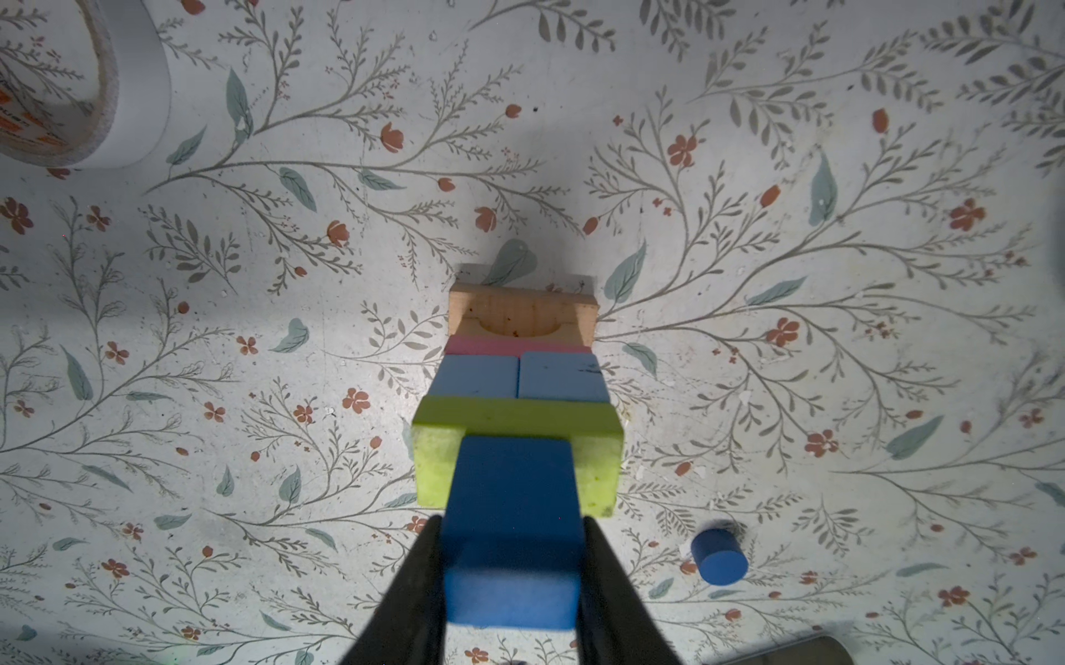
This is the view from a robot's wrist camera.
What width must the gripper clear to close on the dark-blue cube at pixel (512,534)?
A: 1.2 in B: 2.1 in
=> A: 1.2 in
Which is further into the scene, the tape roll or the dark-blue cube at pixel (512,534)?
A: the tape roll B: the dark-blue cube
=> A: the tape roll
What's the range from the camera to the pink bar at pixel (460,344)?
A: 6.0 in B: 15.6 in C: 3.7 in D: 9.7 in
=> A: 6.0 in
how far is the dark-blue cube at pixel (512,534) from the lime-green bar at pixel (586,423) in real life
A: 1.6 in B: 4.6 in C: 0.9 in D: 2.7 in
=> A: 1.6 in
